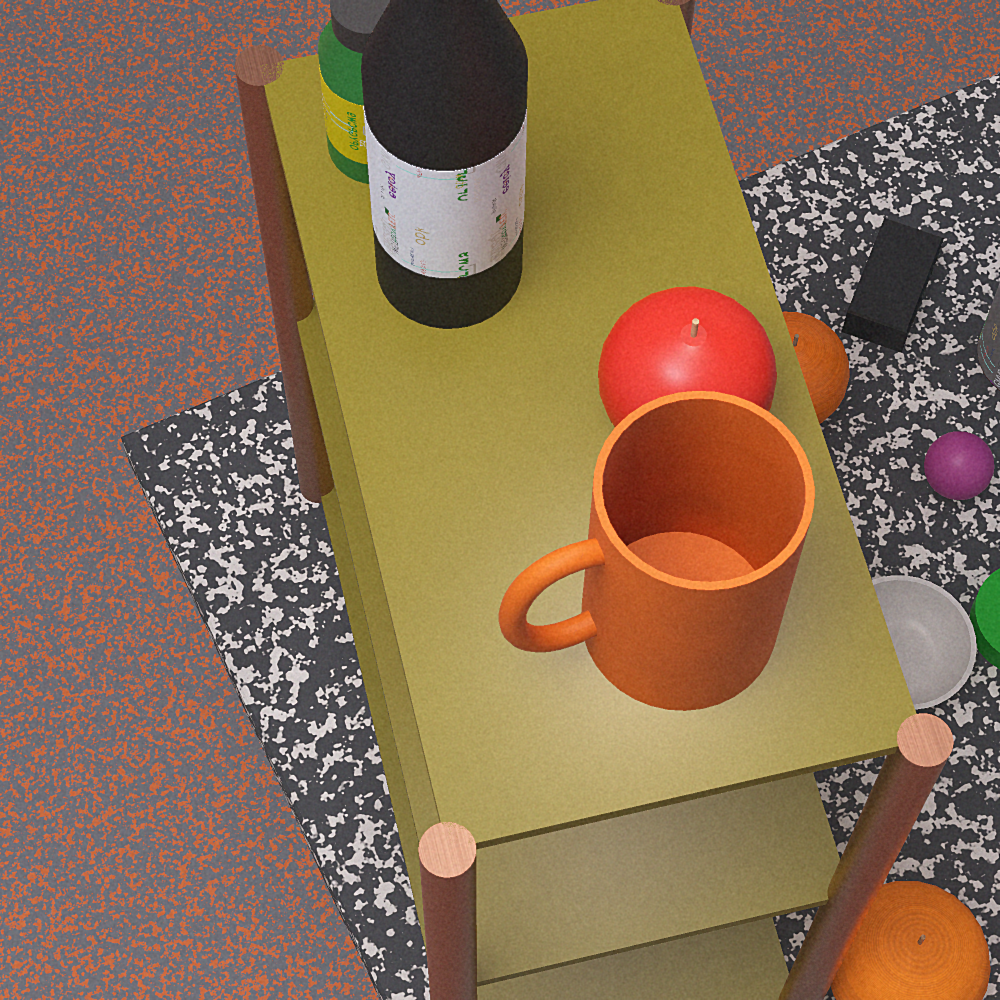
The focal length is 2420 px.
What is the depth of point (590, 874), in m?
1.090
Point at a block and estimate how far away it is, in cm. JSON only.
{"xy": [892, 285], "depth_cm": 143.7}
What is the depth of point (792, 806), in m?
1.105
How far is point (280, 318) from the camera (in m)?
1.212
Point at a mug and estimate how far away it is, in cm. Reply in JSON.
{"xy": [687, 521], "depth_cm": 92.8}
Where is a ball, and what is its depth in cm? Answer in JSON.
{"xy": [959, 465], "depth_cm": 137.3}
